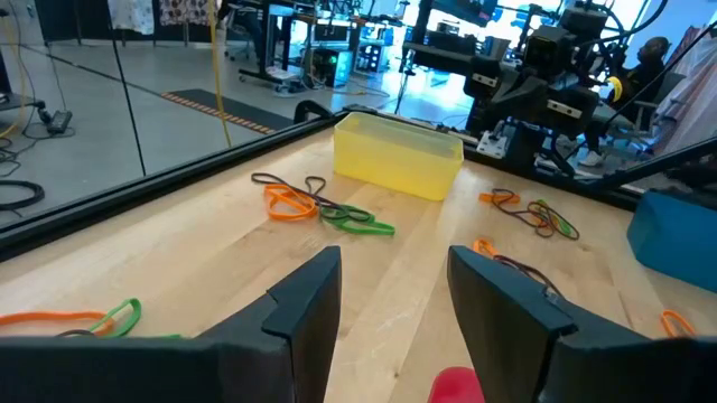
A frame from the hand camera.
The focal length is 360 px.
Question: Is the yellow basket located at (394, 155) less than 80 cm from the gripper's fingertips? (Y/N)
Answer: Y

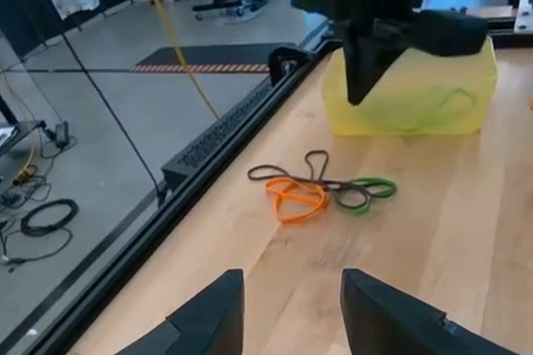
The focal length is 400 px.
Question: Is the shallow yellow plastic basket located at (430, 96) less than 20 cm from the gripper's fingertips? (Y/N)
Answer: N

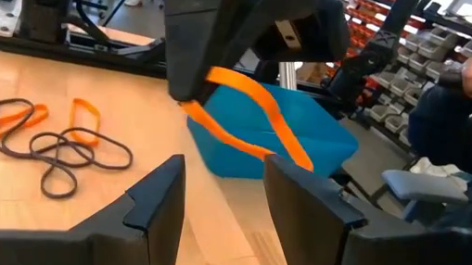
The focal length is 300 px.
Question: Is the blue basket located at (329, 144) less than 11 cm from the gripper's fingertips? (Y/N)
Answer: N

